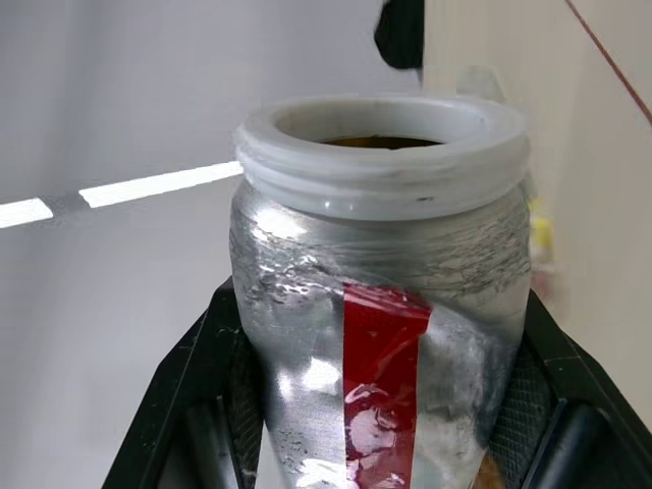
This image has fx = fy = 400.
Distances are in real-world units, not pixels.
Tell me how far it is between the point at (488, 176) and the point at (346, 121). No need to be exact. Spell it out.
Three centimetres

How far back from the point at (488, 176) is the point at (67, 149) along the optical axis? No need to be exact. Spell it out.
Seventy-five centimetres

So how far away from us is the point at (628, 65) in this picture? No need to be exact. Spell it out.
Eighteen centimetres

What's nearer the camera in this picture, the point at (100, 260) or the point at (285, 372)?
The point at (285, 372)

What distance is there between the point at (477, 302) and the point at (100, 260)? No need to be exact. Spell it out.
Eighty-seven centimetres

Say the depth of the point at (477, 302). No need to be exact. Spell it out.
Six centimetres

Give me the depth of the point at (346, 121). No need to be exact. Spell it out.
Seven centimetres

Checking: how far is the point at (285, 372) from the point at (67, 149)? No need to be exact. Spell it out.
Ninety-three centimetres

